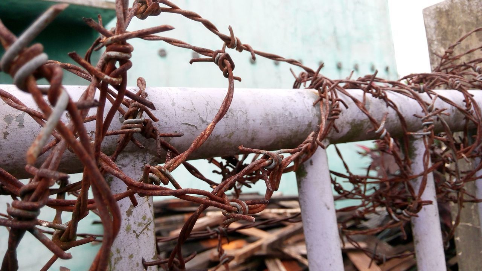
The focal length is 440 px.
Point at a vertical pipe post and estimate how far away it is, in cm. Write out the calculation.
Position in the image: (426, 217)
Edges: (418, 139), (432, 270)
Size in pixels = sqrt((432 - 418)^2 + (270 - 139)^2) = 132 px
Real size: about 20.3 cm
Depth = focal length * real size / size in pixels = 440 * 20.3 / 132 = 67.7 cm
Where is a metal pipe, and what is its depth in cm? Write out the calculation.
Position in the image: (319, 214)
Edges: (318, 147), (325, 269)
Size in pixels = sqrt((325 - 318)^2 + (269 - 147)^2) = 122 px
Real size: about 15.5 cm
Depth = focal length * real size / size in pixels = 440 * 15.5 / 122 = 55.9 cm
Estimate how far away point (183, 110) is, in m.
0.455
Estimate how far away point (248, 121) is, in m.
0.490
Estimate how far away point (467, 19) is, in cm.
99.2
